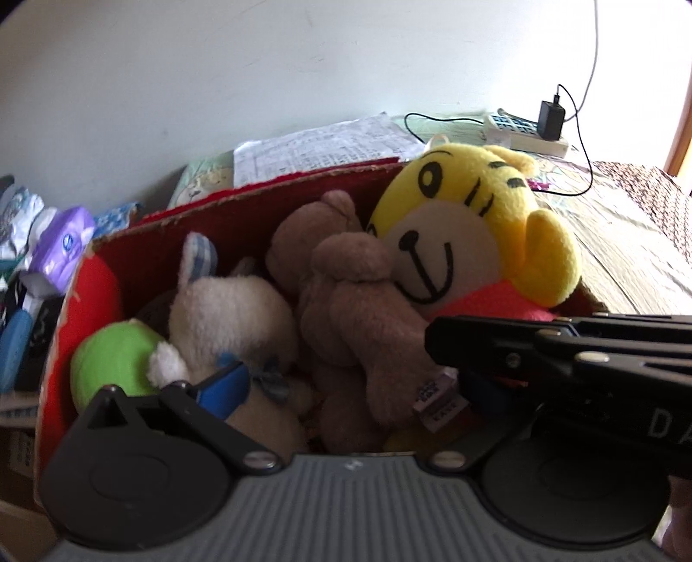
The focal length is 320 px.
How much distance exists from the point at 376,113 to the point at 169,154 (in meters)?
0.419

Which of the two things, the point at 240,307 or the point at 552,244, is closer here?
the point at 552,244

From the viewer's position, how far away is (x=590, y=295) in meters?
0.131

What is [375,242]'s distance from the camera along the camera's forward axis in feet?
0.538

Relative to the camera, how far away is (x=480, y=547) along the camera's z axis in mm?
34

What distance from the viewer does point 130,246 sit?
0.634ft

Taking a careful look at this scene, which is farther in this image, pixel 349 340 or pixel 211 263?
pixel 211 263

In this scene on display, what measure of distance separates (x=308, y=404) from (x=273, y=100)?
21.27 inches

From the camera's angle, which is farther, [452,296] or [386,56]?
[386,56]

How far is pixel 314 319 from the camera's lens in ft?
0.538

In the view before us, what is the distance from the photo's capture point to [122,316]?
0.209 metres

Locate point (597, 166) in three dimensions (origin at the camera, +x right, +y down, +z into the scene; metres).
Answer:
(0.730, -0.370, 0.723)

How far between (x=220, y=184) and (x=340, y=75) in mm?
295

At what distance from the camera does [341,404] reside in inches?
6.27

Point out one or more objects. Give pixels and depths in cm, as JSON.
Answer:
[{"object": "green ball", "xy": [115, 361], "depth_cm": 12.5}, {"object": "white plush rabbit", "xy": [233, 316], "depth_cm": 15.1}, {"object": "red cardboard box", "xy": [276, 194], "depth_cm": 20.4}, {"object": "yellow tiger plush", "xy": [468, 233], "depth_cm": 14.4}, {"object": "brown teddy bear", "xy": [346, 302], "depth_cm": 15.1}]

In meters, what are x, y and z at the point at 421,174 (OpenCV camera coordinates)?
(0.035, -0.060, 0.161)

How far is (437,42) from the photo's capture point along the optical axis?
1.541 feet

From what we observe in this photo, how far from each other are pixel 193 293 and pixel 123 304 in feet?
0.416
